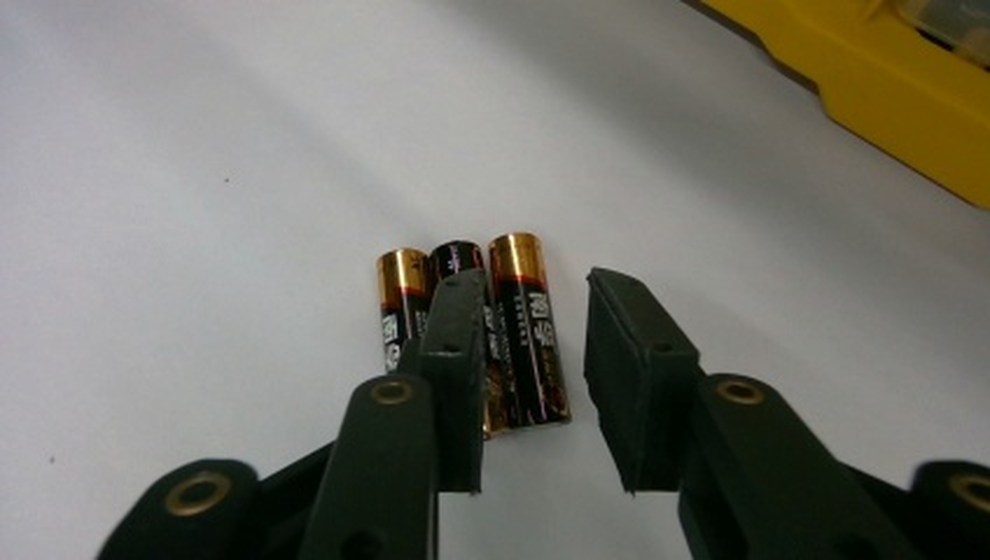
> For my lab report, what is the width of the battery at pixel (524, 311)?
1.2 centimetres
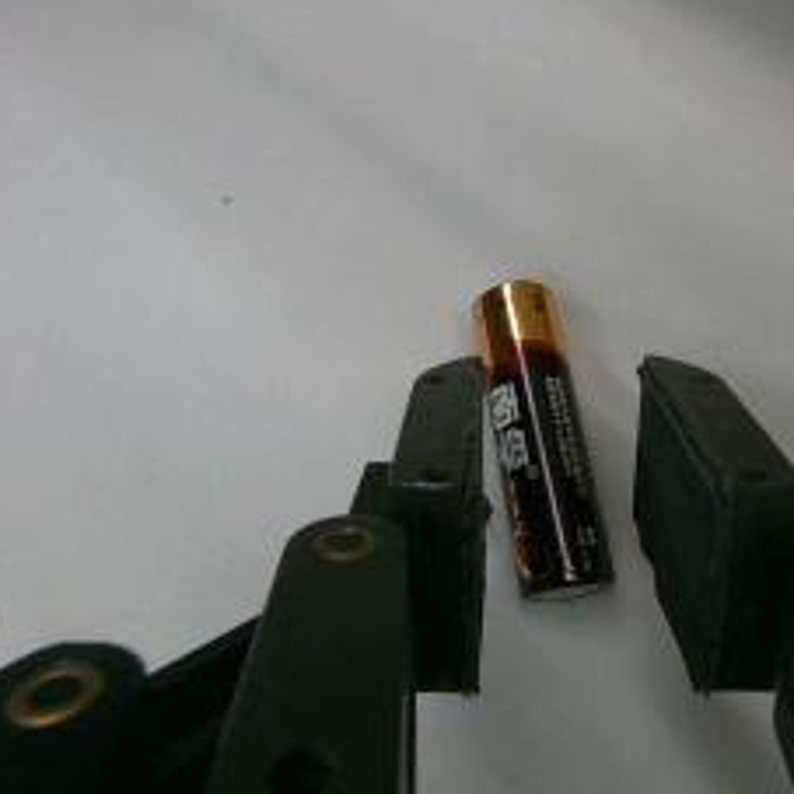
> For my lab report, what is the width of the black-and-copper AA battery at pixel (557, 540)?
1.3 centimetres
